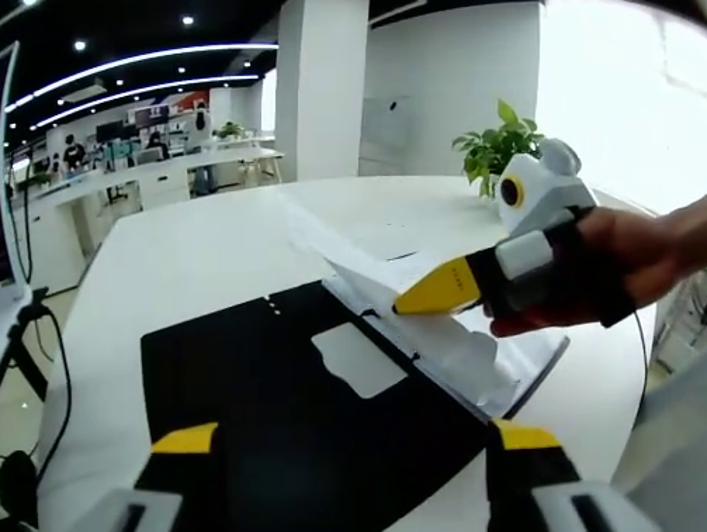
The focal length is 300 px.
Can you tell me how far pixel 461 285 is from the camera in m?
0.157

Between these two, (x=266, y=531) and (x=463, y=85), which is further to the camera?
(x=463, y=85)

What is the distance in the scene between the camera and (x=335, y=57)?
2.402 meters

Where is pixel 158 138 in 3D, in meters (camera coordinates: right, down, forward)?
(-2.865, -1.954, 3.391)

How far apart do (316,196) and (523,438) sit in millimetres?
901

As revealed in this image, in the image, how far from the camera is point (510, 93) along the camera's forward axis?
80.72 inches

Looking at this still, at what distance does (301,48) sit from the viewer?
221.0 centimetres

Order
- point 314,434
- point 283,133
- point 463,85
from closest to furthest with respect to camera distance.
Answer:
point 314,434 → point 463,85 → point 283,133

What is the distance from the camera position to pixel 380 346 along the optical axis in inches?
12.48

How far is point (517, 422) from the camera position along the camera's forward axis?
223mm

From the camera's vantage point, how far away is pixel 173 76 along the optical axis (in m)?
4.841

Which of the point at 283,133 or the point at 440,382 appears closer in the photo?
the point at 440,382

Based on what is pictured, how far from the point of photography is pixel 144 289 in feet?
1.319

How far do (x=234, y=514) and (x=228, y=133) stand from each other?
596.9 centimetres

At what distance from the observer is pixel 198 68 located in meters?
4.969

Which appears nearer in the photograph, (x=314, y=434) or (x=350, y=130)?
(x=314, y=434)

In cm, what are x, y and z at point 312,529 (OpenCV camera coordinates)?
(-2.9, 17.8, 14.1)

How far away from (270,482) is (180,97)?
25.832 feet

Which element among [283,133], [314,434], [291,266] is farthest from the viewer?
[283,133]

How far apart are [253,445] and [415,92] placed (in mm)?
3458

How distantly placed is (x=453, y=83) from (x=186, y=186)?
8.620 feet

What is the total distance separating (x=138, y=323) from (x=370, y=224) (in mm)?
521

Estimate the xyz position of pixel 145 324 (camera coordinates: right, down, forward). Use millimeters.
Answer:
(-283, 72, 324)
